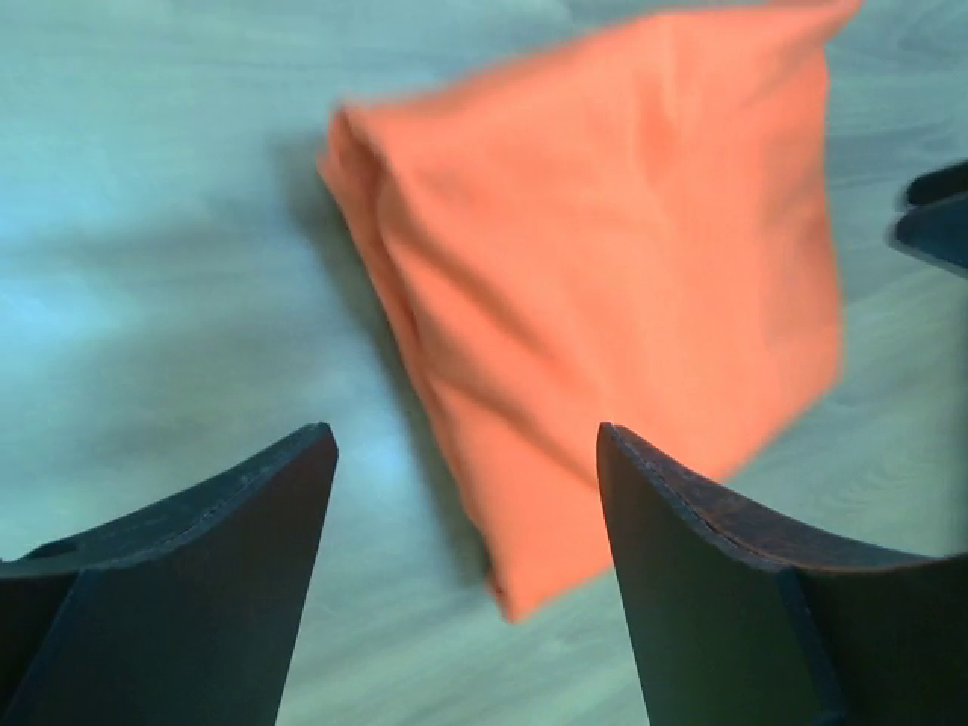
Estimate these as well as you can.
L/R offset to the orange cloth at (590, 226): right by 4 cm
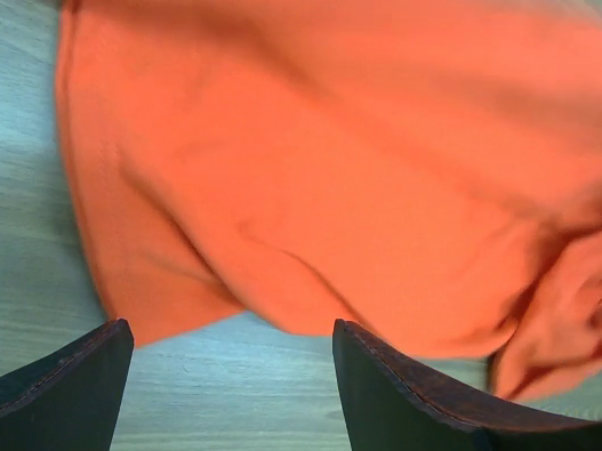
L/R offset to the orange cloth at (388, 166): right by 9 cm
